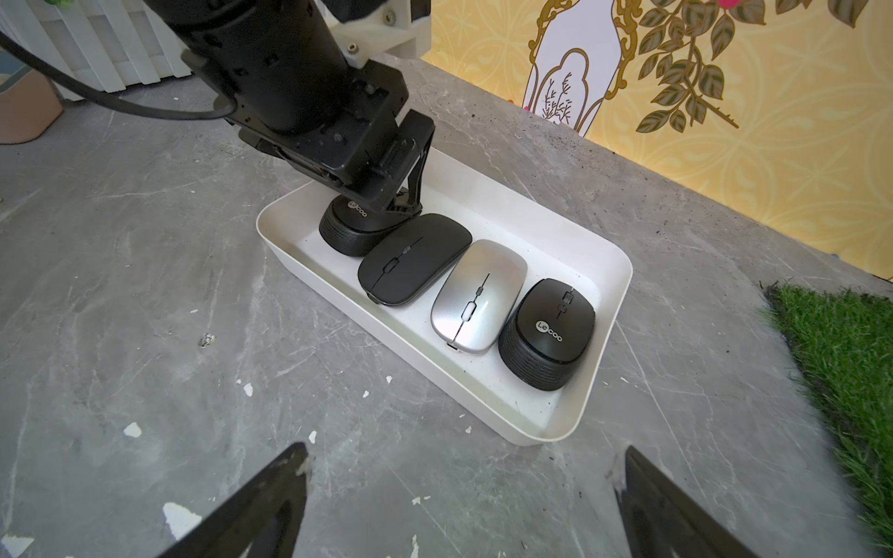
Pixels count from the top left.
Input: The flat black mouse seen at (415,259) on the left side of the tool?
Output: Yep.
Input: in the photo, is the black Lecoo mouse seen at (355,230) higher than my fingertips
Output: Yep.
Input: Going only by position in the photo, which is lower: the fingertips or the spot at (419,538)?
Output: The spot at (419,538).
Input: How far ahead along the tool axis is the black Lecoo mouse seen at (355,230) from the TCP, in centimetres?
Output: 19.6
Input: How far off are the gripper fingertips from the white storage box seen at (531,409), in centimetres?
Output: 14.7
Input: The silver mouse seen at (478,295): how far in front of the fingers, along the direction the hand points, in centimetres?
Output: 15.9
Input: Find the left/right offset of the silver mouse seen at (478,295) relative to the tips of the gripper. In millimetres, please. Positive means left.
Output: -21
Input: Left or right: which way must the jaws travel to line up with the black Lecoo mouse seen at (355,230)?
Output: left
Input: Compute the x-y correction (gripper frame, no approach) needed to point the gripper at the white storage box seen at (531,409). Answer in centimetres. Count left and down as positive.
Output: -5.7, 9.0
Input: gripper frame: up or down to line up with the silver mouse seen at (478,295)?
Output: down
